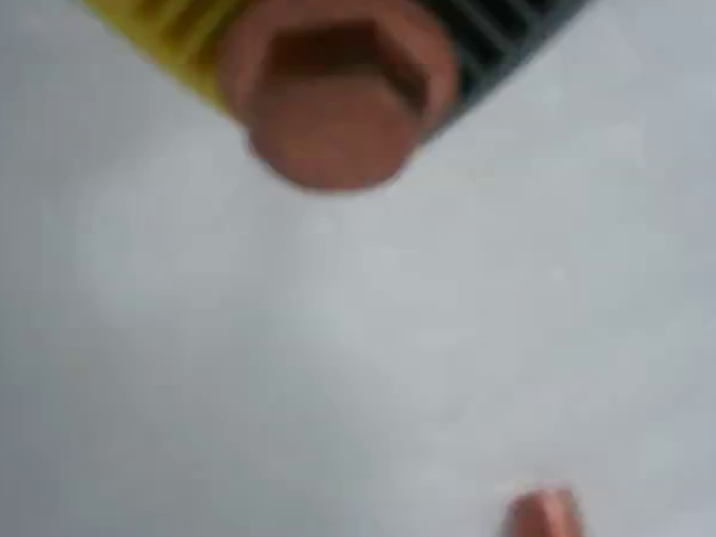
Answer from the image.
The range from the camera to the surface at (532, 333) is 17.1 centimetres.
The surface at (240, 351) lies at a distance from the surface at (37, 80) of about 11.0 centimetres.
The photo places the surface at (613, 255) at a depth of 16.2 centimetres.
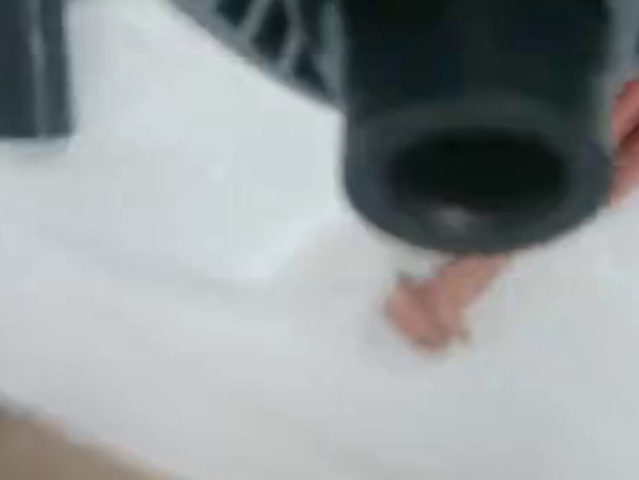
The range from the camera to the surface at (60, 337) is 37.0 centimetres.
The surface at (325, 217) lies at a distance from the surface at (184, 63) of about 10.3 centimetres.
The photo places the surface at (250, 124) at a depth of 36.6 centimetres.
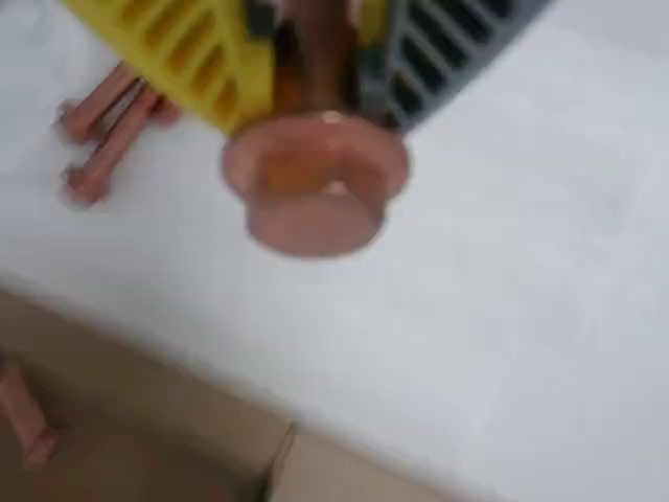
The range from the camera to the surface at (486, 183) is 34.5 centimetres.
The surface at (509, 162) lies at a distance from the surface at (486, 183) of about 2.3 centimetres.
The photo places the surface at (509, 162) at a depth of 34.7 centimetres.
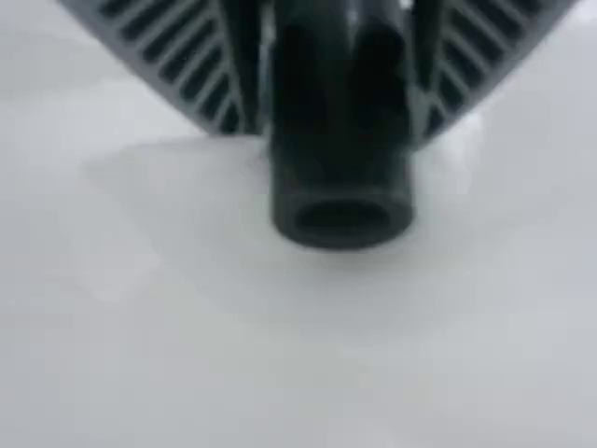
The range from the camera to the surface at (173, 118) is 12.2 centimetres.
